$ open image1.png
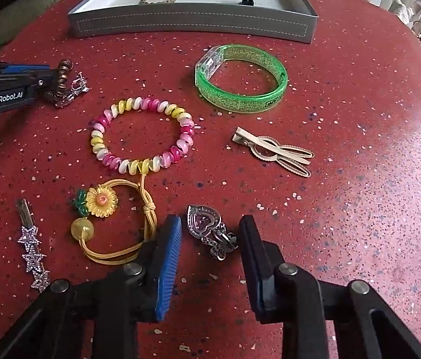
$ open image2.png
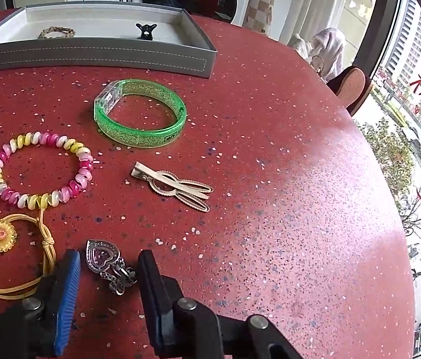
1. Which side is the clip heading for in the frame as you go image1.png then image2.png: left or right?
left
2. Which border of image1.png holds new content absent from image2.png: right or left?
left
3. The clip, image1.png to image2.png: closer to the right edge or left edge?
left edge
